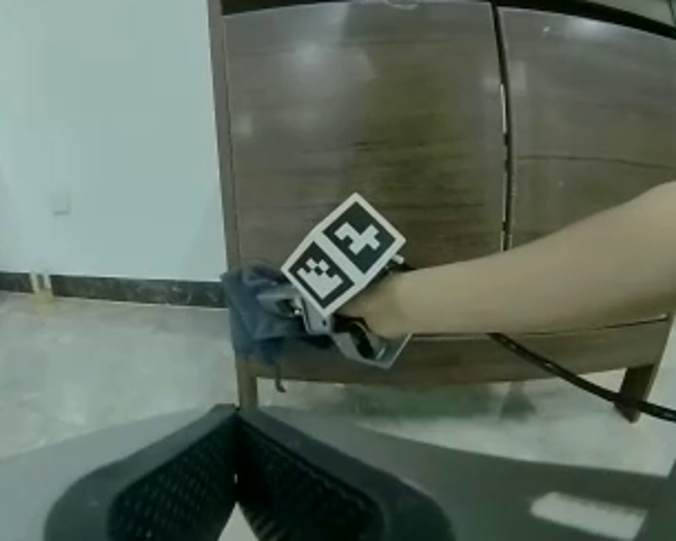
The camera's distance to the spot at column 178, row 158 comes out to 877 millimetres.
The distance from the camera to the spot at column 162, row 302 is 1000 millimetres.
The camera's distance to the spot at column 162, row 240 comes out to 945 millimetres.
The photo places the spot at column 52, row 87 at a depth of 746 millimetres.
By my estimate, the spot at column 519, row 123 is 420 millimetres from the camera.
